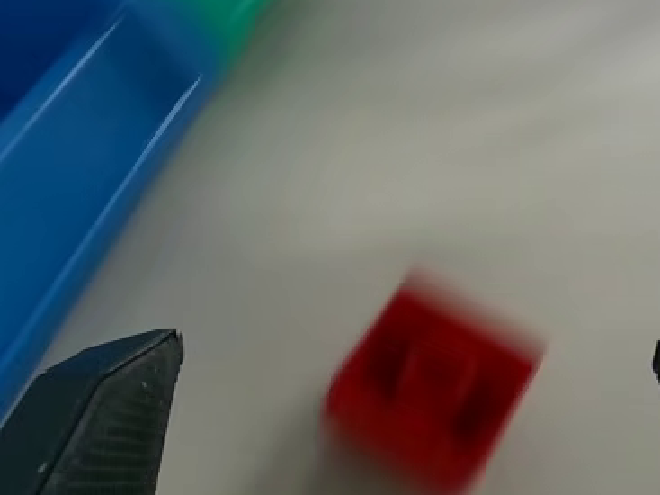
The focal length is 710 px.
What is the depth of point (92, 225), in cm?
14.0
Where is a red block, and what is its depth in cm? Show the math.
Pixel: (428, 391)
Edges: (357, 345), (502, 428)
Size in pixels = sqrt((502 - 357)**2 + (428 - 345)**2) = 167 px
True size ~ 3.3 cm
Depth = focal length * true size / size in pixels = 710 * 3.3 / 167 = 14.0 cm
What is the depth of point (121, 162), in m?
0.15
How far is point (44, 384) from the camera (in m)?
0.08
